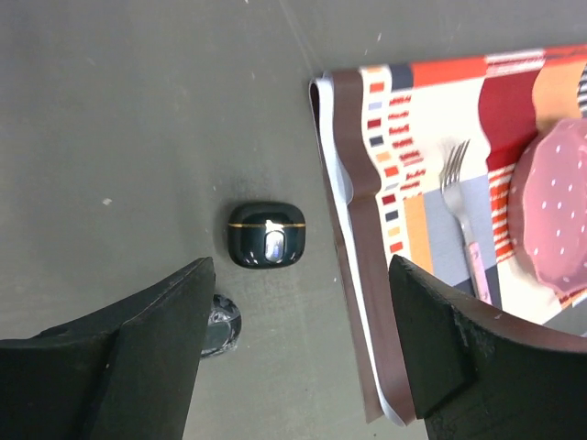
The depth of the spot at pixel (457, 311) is 9 centimetres.
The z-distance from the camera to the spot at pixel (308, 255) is 27 centimetres.
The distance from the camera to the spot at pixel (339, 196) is 28 centimetres.
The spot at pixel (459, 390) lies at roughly 8 centimetres from the camera.
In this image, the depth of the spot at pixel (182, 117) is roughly 22 centimetres.
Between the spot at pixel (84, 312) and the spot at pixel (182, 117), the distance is 13 centimetres.
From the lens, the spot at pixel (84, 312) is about 20 centimetres away.
